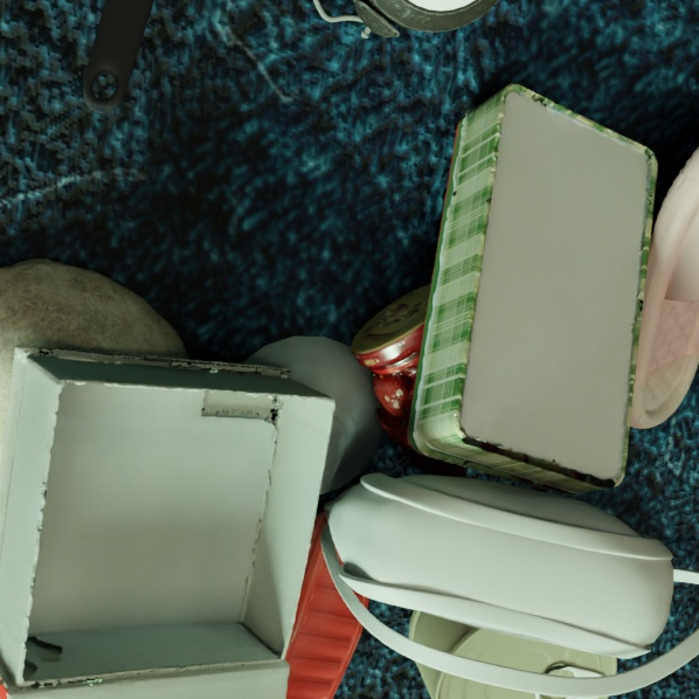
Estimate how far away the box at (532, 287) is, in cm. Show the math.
Endpoints: (566, 108), (506, 477)
True size ~ 20.3 cm
Size in pixels = sqrt((566 - 506)**2 + (477 - 108)**2) = 374 px
Focal length ~ 1070 px
Distance from the camera = focal length * true size / size in pixels = 1070 * 20.3 / 374 = 58.1 cm
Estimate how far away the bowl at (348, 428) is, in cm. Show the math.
Endpoints: (282, 339), (359, 475)
True size ~ 9.6 cm
Size in pixels = sqrt((359 - 282)**2 + (475 - 339)**2) = 156 px
Distance from the camera = focal length * true size / size in pixels = 1070 * 9.6 / 156 = 65.8 cm
